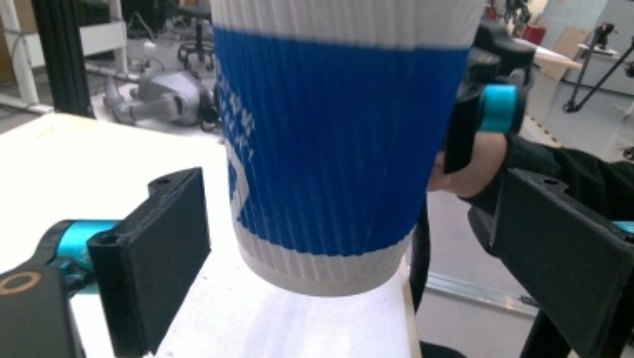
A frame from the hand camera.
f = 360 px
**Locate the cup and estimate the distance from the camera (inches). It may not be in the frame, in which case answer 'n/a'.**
x=340, y=150, 3.1 inches

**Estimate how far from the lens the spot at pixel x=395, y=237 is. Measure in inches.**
3.8 inches

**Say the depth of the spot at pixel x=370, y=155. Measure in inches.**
3.2 inches

